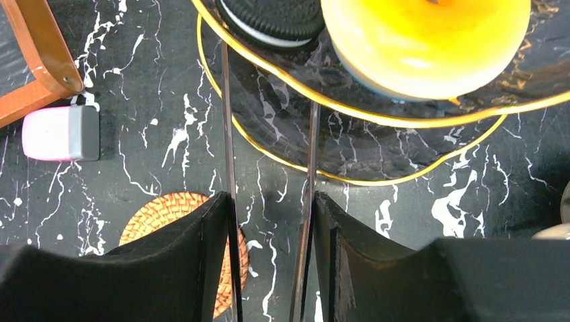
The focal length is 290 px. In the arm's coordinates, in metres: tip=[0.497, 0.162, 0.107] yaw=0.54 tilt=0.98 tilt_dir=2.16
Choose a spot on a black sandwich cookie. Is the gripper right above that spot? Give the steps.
Black sandwich cookie: at (275, 17)
Going straight down, the gripper lands at: (283, 197)
Error right in the picture ≈ 0.009 m (measured in the arm's xy plane; from this camera angle, the point appears left of the landing spot)
Error up in the picture ≈ 0.065 m
Picture right, in the arm's axes = (cos(yaw), sin(yaw)) = (cos(0.54), sin(0.54)) = (0.858, 0.514)
Picture up, in the arm's axes = (-sin(yaw), cos(yaw)) = (-0.514, 0.858)
Move = error right × picture right + error up × picture up = 0.009 × (0.858, 0.514) + 0.065 × (-0.514, 0.858) = (-0.026, 0.060) m
Target = tip + move = (0.497, 0.162) + (-0.026, 0.060) = (0.471, 0.222) m
Distance to move = √((-0.026)² + 0.060²) = 0.065 m
Lined up (within 0.02 m)? 0.065 ≥ 0.02, so no
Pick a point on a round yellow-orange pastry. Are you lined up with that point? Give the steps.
Round yellow-orange pastry: at (423, 41)
Going straight down, the gripper lands at: (283, 197)
Error right in the picture ≈ 0.056 m
Error up in the picture ≈ 0.049 m
Picture right, in the arm's axes = (cos(yaw), sin(yaw)) = (cos(0.54), sin(0.54)) = (0.858, 0.514)
Picture up, in the arm's axes = (-sin(yaw), cos(yaw)) = (-0.514, 0.858)
Move = error right × picture right + error up × picture up = 0.056 × (0.858, 0.514) + 0.049 × (-0.514, 0.858) = (0.023, 0.071) m
Target = tip + move = (0.497, 0.162) + (0.023, 0.071) = (0.520, 0.233) m
Distance to move = √(0.023² + 0.071²) = 0.075 m
Lined up (within 0.02 m)? 0.075 ≥ 0.02, so no
